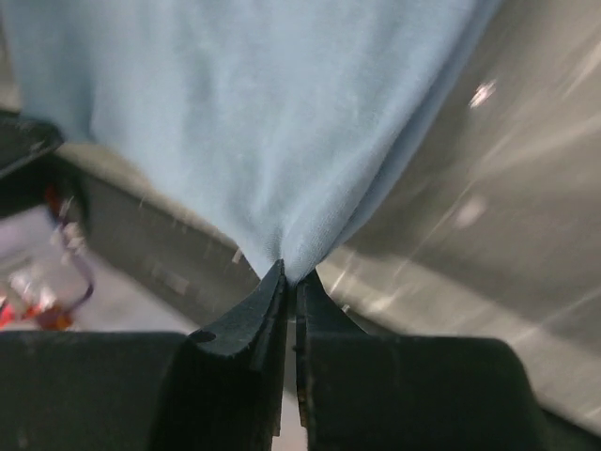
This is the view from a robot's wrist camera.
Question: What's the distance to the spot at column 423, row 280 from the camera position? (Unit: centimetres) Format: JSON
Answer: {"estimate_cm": 15.8}

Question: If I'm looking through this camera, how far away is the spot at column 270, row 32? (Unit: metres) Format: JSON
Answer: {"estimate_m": 0.139}

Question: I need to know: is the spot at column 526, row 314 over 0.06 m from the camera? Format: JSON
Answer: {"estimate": true}

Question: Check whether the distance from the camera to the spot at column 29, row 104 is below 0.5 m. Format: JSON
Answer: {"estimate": true}

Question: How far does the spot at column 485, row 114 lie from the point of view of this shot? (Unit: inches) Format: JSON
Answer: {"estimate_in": 4.5}

